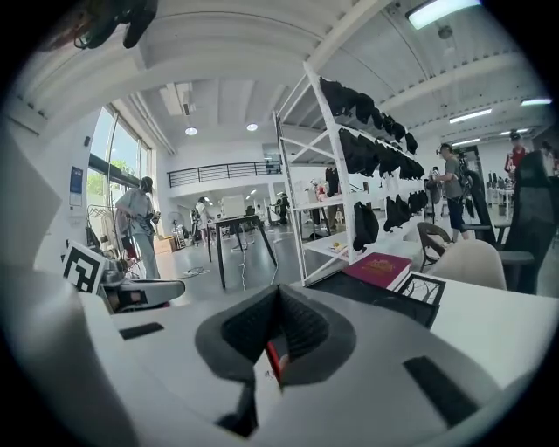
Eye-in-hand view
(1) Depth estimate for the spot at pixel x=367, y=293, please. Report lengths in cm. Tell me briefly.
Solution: From where the picture was taken, the spot at pixel x=367, y=293 is about 21.3 cm away.
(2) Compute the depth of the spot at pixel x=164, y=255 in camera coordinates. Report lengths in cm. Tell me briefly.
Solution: The estimated depth of the spot at pixel x=164, y=255 from the camera is 322.9 cm.
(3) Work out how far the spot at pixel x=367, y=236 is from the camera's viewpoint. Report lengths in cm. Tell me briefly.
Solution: From the viewpoint of this photo, the spot at pixel x=367, y=236 is 57.8 cm away.
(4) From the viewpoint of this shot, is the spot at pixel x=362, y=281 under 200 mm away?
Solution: no
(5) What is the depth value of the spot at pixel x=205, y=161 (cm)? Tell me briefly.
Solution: The distance from the camera to the spot at pixel x=205, y=161 is 536.3 cm.
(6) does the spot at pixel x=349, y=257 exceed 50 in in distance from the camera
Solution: no
